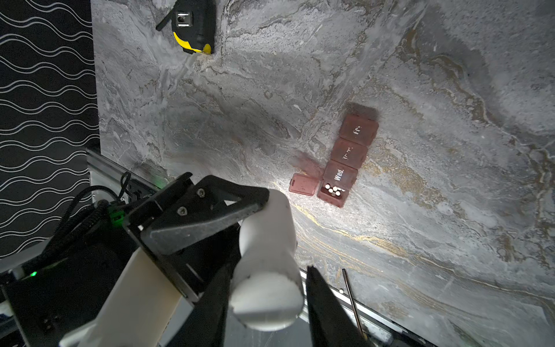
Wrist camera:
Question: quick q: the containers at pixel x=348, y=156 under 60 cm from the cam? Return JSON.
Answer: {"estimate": true}

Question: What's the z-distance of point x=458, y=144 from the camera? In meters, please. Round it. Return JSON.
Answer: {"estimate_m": 0.22}

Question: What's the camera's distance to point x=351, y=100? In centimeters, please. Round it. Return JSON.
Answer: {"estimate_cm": 25}

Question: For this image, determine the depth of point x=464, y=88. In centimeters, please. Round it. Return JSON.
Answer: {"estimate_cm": 21}

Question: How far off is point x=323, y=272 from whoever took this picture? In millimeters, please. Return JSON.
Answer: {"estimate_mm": 321}

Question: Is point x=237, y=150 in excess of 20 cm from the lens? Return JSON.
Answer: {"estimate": true}

